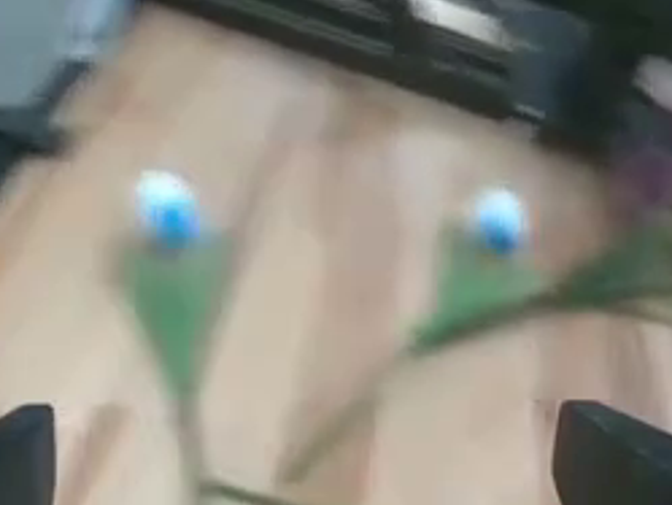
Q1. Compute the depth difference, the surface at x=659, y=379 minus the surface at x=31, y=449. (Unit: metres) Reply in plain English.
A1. Measured from the camera, the surface at x=659, y=379 sits behind the surface at x=31, y=449 by 0.453m.

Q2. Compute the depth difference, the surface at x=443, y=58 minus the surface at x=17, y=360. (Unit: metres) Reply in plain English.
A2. Measured from the camera, the surface at x=443, y=58 sits behind the surface at x=17, y=360 by 0.293m.

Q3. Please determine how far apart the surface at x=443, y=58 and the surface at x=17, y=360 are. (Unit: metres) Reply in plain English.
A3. In the real scene, the surface at x=443, y=58 and the surface at x=17, y=360 are separated by 0.425m, point to point.

